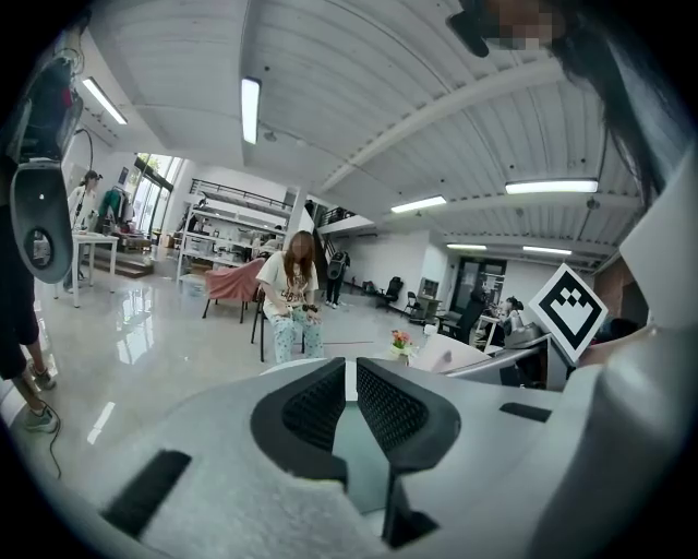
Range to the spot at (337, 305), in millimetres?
About 4074 mm from the camera.
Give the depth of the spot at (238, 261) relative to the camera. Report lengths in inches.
Roughly 120.5 in.
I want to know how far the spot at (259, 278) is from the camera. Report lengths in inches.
Close to 46.9 in.
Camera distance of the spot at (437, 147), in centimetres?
Depth: 172.9 cm.
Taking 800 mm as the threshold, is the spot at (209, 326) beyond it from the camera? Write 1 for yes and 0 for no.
1
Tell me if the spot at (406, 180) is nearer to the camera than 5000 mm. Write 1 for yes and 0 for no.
1
